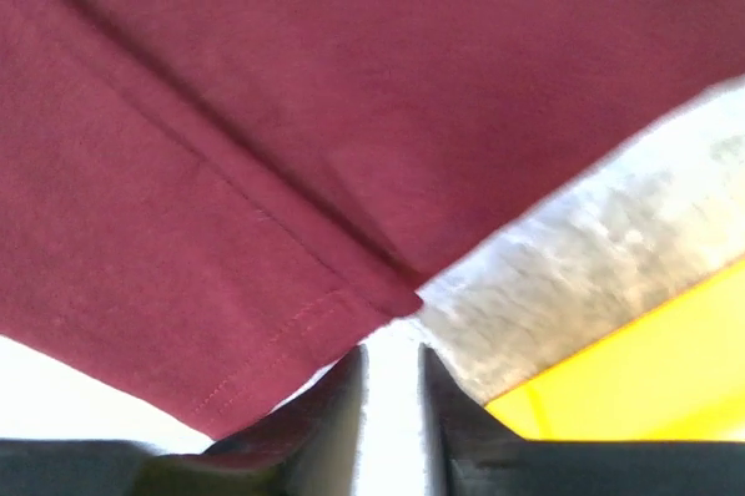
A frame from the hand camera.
To center on the maroon cloth at <240, 177>, the arm must translate left.
Moving straight along its axis, the tool tip reaches the level of the maroon cloth at <240, 177> after 3.5 cm.
